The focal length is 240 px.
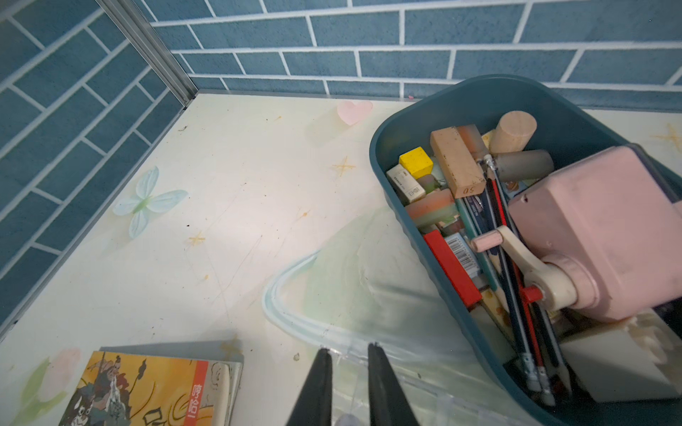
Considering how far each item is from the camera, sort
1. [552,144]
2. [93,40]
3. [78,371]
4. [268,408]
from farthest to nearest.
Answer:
[93,40], [78,371], [552,144], [268,408]

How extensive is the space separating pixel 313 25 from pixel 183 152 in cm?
26.4

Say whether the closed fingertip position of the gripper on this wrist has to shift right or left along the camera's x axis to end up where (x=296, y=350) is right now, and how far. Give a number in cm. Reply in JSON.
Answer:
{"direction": "left", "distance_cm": 4.3}

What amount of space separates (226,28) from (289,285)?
379 mm

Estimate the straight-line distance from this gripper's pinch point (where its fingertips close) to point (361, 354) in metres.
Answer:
0.121

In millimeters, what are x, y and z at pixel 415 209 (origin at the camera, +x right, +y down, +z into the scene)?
(65, -10, 221)

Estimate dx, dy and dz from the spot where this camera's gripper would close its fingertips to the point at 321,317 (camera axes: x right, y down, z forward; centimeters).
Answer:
(-2.1, 3.2, 12.7)

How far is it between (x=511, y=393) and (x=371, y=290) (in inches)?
4.80

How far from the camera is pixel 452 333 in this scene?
0.196 meters

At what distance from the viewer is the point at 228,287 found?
0.830 ft

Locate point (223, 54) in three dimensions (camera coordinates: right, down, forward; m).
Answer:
(-0.204, -0.263, 0.405)

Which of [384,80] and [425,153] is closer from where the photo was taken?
[425,153]

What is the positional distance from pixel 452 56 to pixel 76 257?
0.543 metres

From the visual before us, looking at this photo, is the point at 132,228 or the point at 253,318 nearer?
the point at 253,318

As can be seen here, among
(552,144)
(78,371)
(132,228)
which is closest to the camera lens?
(552,144)

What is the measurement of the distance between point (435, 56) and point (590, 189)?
24.2cm

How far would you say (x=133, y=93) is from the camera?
0.414 meters

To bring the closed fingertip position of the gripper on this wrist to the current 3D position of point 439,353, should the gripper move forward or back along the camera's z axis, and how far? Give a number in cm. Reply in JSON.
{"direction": "forward", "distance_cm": 9.6}

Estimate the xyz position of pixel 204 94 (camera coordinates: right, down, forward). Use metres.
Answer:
(-0.263, -0.223, 0.450)

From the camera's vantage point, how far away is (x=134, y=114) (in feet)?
1.387

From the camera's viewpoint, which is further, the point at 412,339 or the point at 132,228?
the point at 132,228

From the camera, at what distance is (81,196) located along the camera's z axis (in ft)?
1.235

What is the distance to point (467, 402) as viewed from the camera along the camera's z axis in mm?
173

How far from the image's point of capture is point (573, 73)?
0.269 m

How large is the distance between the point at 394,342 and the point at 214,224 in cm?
24.3

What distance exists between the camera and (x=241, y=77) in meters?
0.432

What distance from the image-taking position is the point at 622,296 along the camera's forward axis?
0.427ft
